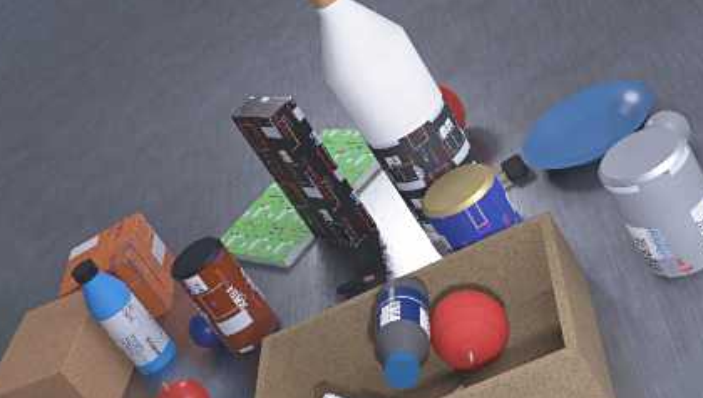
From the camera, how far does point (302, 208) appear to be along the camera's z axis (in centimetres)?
140.0

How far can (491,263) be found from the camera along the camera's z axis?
3.641 ft

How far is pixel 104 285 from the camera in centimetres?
134.8

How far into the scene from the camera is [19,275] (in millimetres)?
1860

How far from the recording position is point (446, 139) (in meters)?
1.182

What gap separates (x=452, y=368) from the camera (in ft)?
3.620

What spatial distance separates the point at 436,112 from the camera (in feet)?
3.848

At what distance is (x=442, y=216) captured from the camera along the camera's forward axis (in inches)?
43.79

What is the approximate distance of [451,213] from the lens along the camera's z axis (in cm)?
110.8
